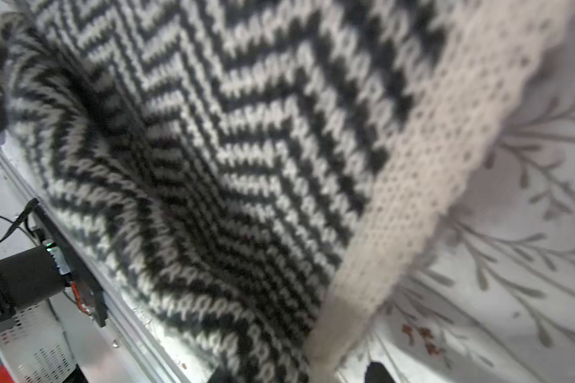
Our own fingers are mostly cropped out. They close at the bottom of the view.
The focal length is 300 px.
(1) Is the target, the scarf at [223, 108], left or right of where the fingers are? Use a full sentence.
Solution: The side of the gripper that the scarf at [223, 108] is on is the left.
(2) How deep is the scarf at [223, 108] relative to the fingertips, in the gripper's pointing direction? Use a full sentence.
Solution: Along where the gripper points, the separation between its tips and the scarf at [223, 108] is 2 centimeters.
(3) In image space from the wrist cam, does the gripper go up or down toward the scarf at [223, 108]? Use a full sentence.
Solution: In image space, the end effector points at the scarf at [223, 108] after moving up.
